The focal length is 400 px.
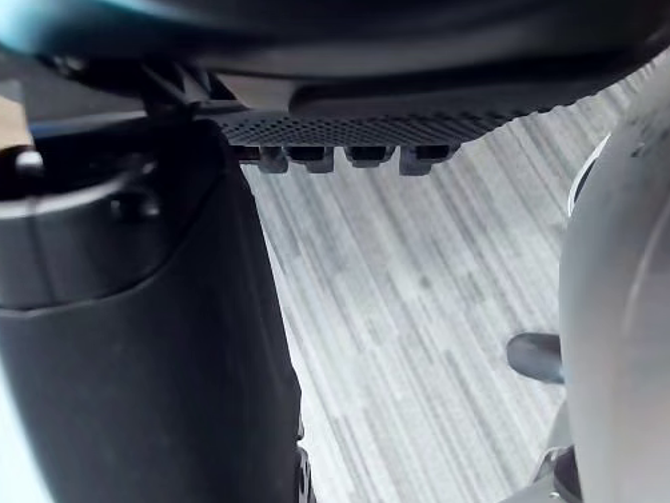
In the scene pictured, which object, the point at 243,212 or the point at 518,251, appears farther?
the point at 518,251

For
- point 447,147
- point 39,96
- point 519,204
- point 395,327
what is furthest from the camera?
point 395,327

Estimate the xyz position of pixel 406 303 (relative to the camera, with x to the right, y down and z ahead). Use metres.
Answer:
(0.129, 0.097, 0.753)

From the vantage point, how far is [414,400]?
751 mm

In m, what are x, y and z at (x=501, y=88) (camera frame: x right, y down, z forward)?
(0.027, -0.027, 0.069)

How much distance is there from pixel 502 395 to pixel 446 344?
113mm

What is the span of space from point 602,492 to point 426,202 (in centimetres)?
65.1

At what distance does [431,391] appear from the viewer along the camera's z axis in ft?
2.407

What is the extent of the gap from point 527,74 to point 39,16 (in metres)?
0.071

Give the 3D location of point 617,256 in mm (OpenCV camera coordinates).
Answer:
(63, 1, 96)

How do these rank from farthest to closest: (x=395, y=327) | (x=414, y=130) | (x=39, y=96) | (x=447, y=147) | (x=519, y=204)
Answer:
(x=395, y=327) → (x=519, y=204) → (x=447, y=147) → (x=414, y=130) → (x=39, y=96)

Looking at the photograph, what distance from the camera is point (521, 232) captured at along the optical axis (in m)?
0.655

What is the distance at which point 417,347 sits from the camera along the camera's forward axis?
0.745 meters

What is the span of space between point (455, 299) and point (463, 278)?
0.039 m

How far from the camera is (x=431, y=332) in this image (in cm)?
73.1

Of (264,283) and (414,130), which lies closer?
(264,283)

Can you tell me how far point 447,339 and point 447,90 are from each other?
2.283ft

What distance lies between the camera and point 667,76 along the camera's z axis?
0.103 m

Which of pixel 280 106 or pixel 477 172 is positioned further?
pixel 477 172

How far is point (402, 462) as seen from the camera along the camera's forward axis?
765mm

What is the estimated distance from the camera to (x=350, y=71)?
0.065 metres

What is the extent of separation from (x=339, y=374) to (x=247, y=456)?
803mm

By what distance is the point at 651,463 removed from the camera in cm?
9.1
